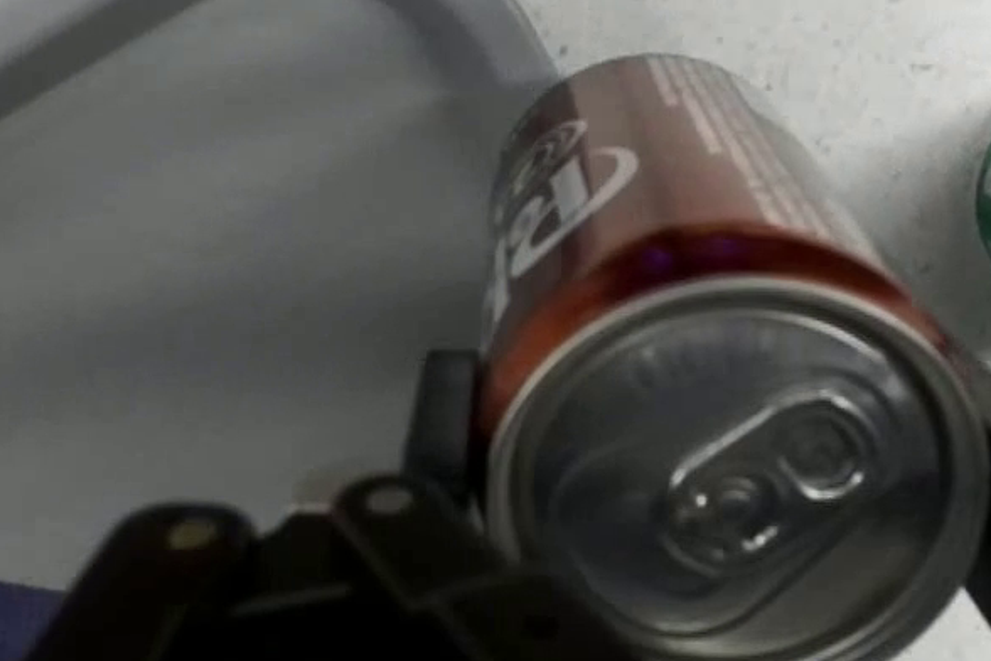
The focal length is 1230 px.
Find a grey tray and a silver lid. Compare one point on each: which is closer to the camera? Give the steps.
Grey tray: at (59, 295), depth ≈ 28.1 cm
Silver lid: at (742, 442), depth ≈ 14.1 cm
Comparison: 14.1 < 28.1
Closer to the camera: silver lid
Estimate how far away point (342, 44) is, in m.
0.259
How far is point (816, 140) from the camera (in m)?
0.269
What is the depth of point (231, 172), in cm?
27.0
